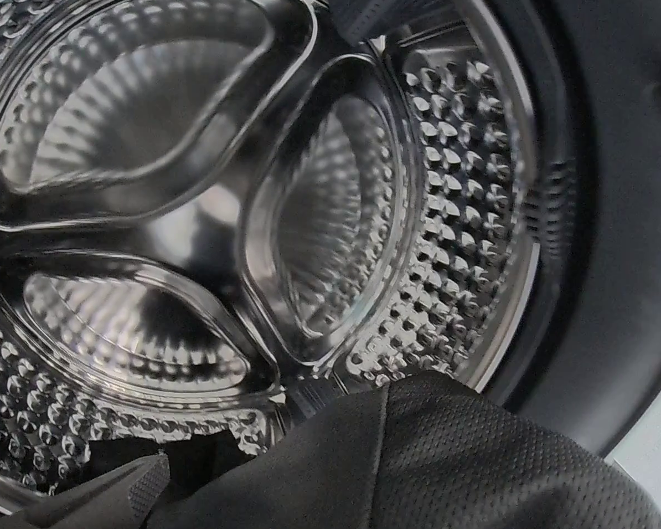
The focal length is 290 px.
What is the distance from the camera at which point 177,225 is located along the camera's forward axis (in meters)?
0.23

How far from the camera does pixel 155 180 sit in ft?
0.71

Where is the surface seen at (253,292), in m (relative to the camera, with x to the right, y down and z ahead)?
(-0.080, 0.028, 0.292)

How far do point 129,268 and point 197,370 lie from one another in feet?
0.54

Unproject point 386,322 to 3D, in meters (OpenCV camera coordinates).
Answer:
(0.069, 0.069, 0.345)

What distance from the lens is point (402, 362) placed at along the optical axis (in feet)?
1.03

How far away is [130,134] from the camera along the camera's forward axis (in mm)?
204

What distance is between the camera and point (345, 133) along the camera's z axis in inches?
11.56

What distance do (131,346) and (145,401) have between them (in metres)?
0.07

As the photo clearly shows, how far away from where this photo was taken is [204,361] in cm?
32.7

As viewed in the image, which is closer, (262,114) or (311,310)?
(262,114)

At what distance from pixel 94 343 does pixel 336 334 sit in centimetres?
30.9

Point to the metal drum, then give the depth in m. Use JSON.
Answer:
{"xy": [133, 167], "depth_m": 0.210}

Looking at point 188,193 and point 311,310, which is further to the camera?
point 311,310

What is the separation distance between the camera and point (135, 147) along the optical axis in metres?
0.21

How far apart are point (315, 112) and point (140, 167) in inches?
6.48

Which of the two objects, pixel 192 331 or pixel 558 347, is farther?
pixel 192 331

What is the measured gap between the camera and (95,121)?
19.0 cm
